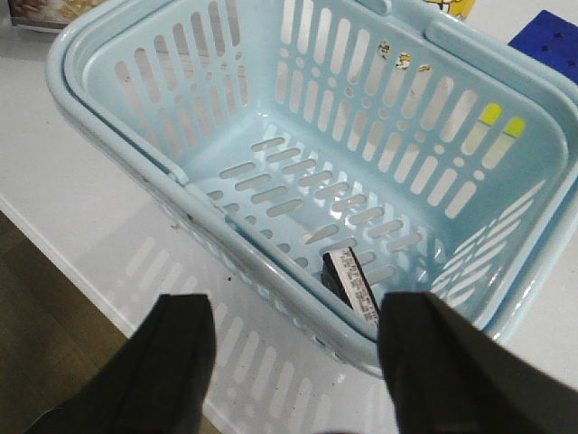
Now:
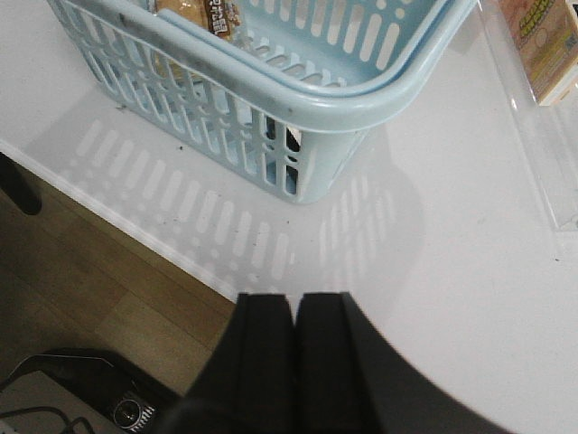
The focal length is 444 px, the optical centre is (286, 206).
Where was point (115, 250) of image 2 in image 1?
hidden
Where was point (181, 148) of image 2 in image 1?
[229, 279]
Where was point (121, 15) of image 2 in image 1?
[189, 216]
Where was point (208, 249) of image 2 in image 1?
[243, 404]
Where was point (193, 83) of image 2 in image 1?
hidden
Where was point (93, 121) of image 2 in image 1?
[146, 238]
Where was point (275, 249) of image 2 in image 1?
[316, 415]
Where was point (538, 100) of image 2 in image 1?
out of view
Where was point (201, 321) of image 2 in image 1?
hidden
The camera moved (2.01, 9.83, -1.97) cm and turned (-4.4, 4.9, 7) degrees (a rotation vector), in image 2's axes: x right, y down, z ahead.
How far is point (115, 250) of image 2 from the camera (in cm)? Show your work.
Same point in image 1: hidden, so can't triangulate
Depth by eye ≈ 120.0 cm
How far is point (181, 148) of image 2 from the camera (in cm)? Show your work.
Same point in image 1: (229, 279)
Lens distortion: small
Corrected for the turn = (229, 279) rotated by (4.4, -4.9, -7) degrees = (198, 254)
Disparity in y = 254 − 148 = 106 px
Pixels from centre = 254 − 206 = 48 px
Depth = (focal length × move down − pixels from centre × move ahead) / disparity = (444 × 9.83 − 48 × (-1.97)) / 106 = (4364.52 − (-94.56)) / 106 = 4459.08 / 106 = 42.1 cm
